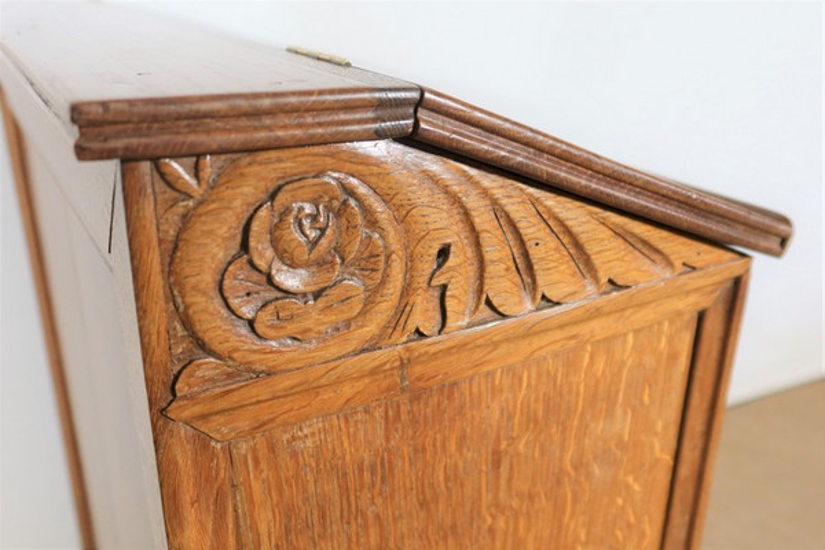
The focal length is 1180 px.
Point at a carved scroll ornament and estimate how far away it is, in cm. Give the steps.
Pixel: (385, 253)
Edges: (171, 261), (715, 249)
Apparent span = √((715 - 171)² + (261 - 249)²) = 544 px
True span ≈ 29.8 cm
Depth = focal length × true span / apparent span = 1180 × 29.8 / 544 = 64.6 cm
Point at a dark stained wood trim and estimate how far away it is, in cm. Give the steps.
Pixel: (594, 175)
Edges: (418, 114), (787, 241)
Apparent span = √((787 - 418)² + (241 - 114)²) = 390 px
True span ≈ 22.9 cm
Depth = focal length × true span / apparent span = 1180 × 22.9 / 390 = 69.3 cm
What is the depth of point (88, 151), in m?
0.55
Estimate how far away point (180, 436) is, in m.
0.63
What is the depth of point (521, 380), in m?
0.75
